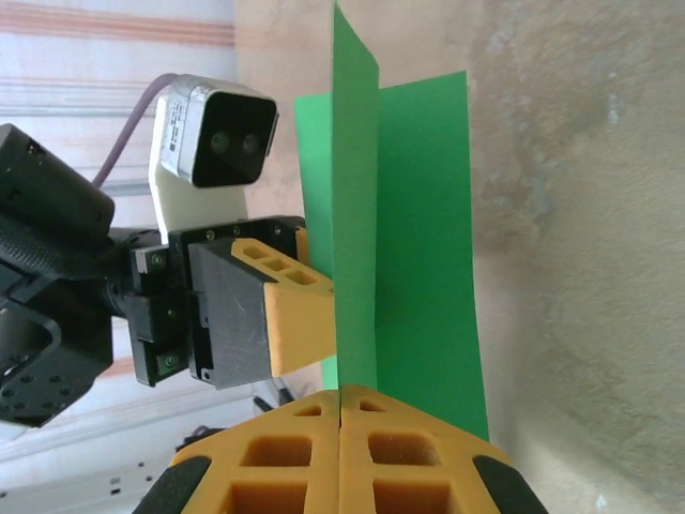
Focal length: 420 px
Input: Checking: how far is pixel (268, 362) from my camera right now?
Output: The depth is 152 mm.
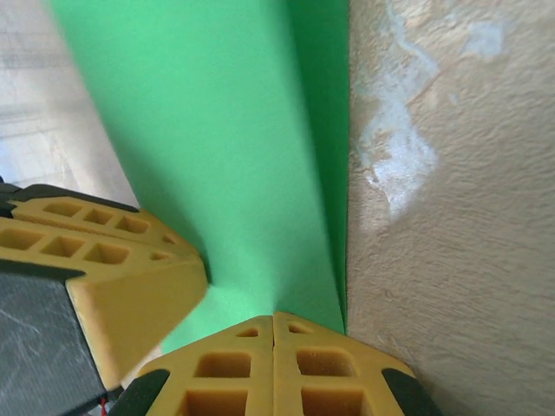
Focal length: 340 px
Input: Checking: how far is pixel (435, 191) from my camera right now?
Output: The depth is 51 mm.
